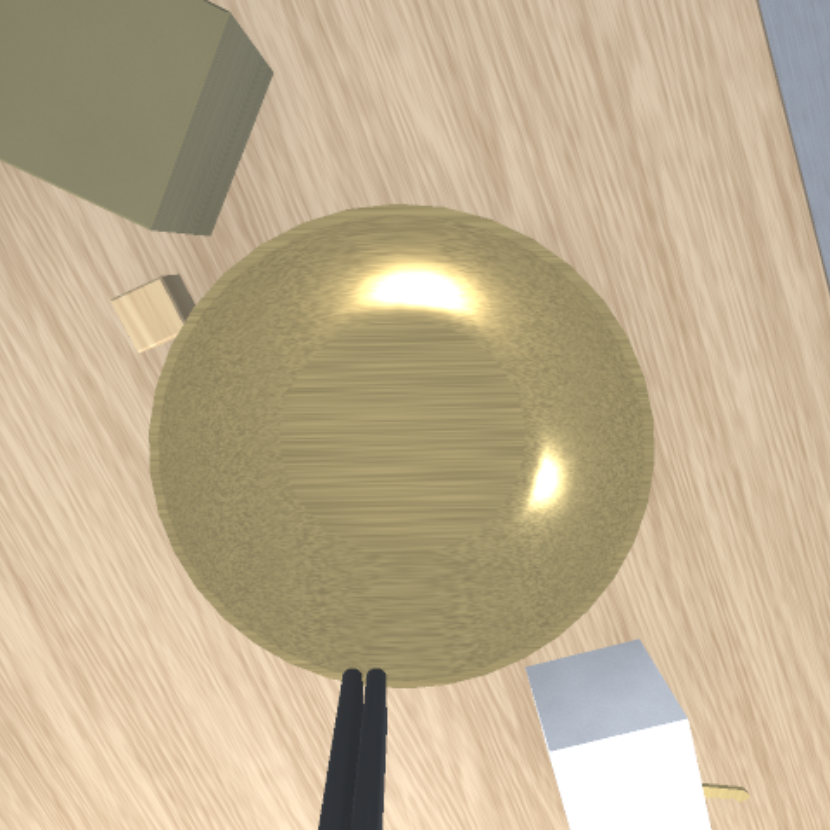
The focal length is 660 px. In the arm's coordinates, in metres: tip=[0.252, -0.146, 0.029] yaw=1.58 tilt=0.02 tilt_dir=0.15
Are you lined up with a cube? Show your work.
Cube: at (618, 742)
Going straight down, the gripper lands at: (381, 518)
Error right in the picture ≈ 0.079 m
Error up in the picture ≈ -0.064 m
Picture right, in the arm's axes = (cos(yaw), sin(yaw)) = (cos(1.58), sin(1.58)) = (-0.009, 1.000)
Picture up, in the arm's axes = (-sin(yaw), cos(yaw)) = (-1.000, -0.009)
Move = error right * picture right + error up * picture up = 0.079 * (-0.009, 1.000) + (-0.064) * (-1.000, -0.009) = (0.063, 0.080) m
Target = tip + move = (0.252, -0.146) + (0.063, 0.080) = (0.315, -0.066) m
Distance to move = sqrt(0.063^2 + 0.080^2) = 0.102 m
Lined up (within 0.02 m)? 0.102 >= 0.02, so no
